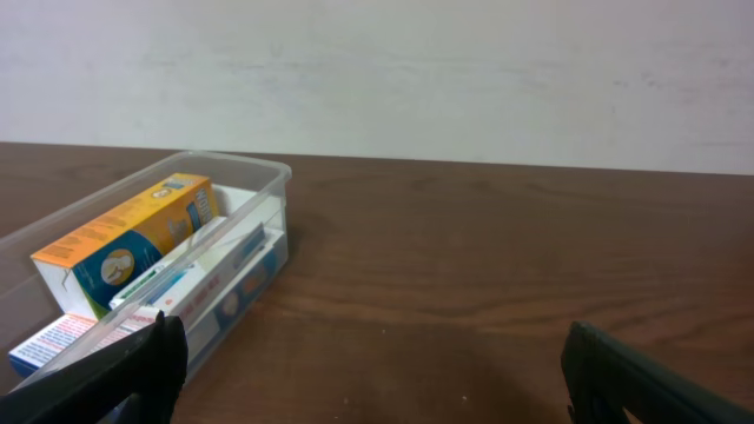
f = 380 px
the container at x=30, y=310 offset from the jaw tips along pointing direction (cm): 14
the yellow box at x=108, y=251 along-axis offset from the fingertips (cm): 16
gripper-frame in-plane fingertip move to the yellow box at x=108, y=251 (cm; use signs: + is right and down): -19, 7
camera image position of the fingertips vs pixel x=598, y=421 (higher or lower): higher
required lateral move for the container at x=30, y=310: left
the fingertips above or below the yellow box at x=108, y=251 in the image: below
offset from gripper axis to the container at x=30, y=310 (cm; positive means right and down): -25, 11
